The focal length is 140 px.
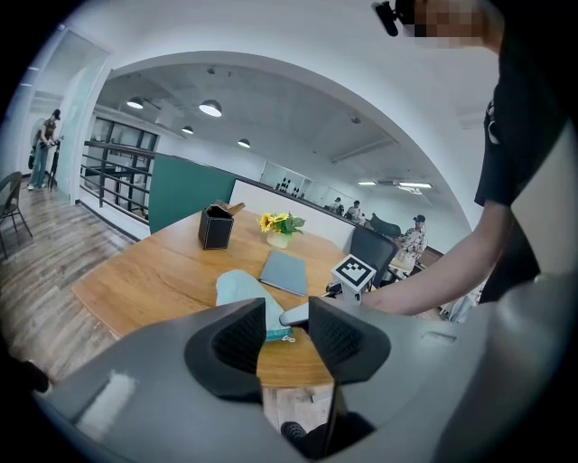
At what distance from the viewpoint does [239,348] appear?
7.1 centimetres

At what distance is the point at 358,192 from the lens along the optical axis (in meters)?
5.423

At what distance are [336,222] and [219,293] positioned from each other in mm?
1068

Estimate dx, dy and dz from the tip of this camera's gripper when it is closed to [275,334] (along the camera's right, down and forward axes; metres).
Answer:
(-0.032, 0.130, 0.096)

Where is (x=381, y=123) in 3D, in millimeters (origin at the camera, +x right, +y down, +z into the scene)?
(989, -1142, 1058)

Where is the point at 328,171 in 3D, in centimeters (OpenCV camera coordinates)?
(158.9, -237.3, 509.9)

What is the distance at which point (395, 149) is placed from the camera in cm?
269.2

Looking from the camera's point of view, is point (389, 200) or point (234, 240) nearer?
point (234, 240)

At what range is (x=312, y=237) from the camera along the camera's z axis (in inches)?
40.53

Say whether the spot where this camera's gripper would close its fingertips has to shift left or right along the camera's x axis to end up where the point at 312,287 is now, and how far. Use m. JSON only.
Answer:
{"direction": "right", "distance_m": 0.077}

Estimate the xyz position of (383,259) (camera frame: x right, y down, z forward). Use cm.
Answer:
(93.6, 28.3, 117.5)

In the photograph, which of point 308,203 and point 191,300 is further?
point 308,203

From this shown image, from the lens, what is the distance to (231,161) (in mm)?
4816

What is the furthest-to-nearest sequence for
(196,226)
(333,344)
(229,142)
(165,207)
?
(229,142) > (165,207) > (196,226) > (333,344)

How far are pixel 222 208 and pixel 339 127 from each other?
4054mm

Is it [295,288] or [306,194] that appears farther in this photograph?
[306,194]

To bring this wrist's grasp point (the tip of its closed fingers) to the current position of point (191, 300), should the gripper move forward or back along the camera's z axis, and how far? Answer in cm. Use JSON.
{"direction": "forward", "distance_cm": 12.5}

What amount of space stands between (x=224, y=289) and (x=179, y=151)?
6.749 metres

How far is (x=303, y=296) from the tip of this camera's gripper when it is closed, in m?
0.318

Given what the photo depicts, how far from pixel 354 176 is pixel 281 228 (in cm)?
585.1

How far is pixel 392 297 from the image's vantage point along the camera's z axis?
188 millimetres

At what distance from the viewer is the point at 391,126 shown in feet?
3.318

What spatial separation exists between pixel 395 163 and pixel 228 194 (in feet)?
15.287

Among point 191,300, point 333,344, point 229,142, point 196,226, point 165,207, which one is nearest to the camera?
point 333,344

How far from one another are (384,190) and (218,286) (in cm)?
628.9

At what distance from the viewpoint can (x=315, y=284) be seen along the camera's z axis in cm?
47.5

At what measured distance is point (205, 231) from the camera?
389 mm
